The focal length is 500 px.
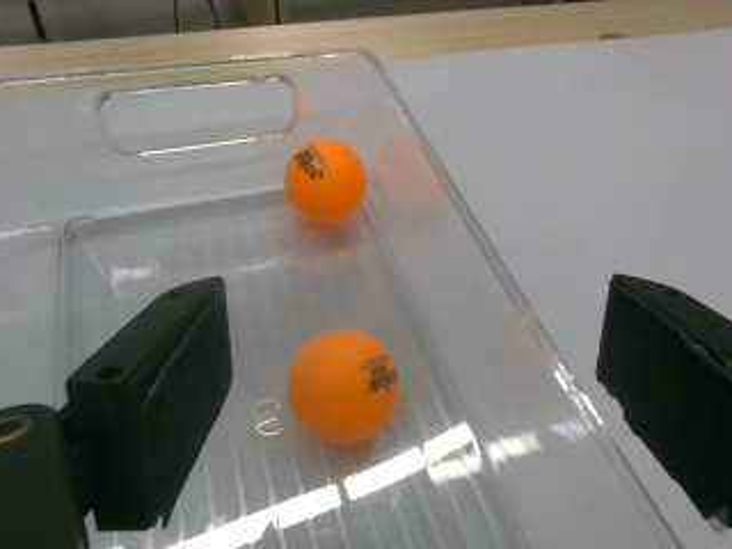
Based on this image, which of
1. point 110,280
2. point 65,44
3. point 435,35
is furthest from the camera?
point 435,35

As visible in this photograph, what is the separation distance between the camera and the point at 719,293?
25.9 centimetres

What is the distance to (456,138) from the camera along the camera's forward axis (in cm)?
31.3

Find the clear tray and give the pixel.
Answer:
[21,207]

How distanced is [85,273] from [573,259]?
0.242m

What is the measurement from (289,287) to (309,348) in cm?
6.5

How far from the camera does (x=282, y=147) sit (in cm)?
29.2

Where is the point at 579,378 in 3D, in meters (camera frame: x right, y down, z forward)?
(0.096, 0.047, 0.222)

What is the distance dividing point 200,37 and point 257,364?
30.1 centimetres

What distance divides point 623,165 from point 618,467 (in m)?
0.199

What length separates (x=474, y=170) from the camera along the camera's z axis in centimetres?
29.8

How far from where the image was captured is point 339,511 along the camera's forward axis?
18.0 centimetres

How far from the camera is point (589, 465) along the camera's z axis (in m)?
0.198

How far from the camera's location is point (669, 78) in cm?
38.4

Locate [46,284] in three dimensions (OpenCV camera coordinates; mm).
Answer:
(-144, 5, 223)

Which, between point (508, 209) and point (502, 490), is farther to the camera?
point (508, 209)

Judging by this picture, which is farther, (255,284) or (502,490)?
(255,284)

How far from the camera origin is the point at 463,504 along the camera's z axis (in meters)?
0.185
